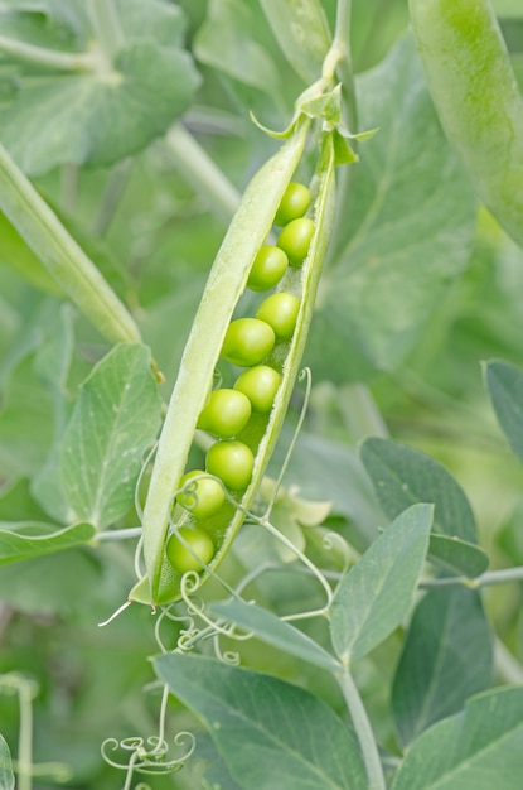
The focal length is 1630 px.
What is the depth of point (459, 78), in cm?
30.0
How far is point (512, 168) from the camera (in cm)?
31.1
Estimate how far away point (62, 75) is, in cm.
40.4
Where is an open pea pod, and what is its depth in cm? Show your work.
Location: (209, 353)
Edges: (153, 603), (308, 123)
Span in pixels = sqrt((308 - 153)^2 + (603 - 123)^2) = 504 px
Actual span: about 8.5 cm
Distance = focal length * actual span / span in pixels = 1630 * 8.5 / 504 = 27.5 cm
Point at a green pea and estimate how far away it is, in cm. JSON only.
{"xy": [224, 413], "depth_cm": 26.9}
